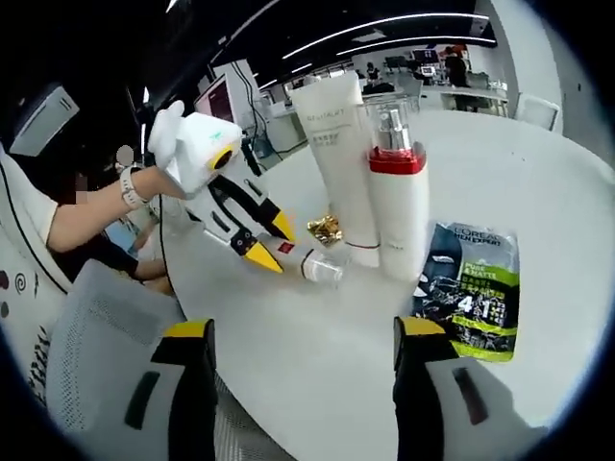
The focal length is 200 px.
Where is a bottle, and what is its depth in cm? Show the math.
Position in the image: (306, 261)
Edges: (295, 271), (304, 246)
Apparent size = sqrt((304 - 295)^2 + (271 - 246)^2) = 27 px
Actual size ≈ 2.9 cm
Distance from the camera = focal length * actual size / apparent size = 200 * 2.9 / 27 = 21.5 cm
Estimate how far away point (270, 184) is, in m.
0.521
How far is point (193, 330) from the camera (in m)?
0.084
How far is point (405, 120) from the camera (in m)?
0.102
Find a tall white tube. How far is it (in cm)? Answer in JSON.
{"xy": [332, 114], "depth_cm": 13.0}
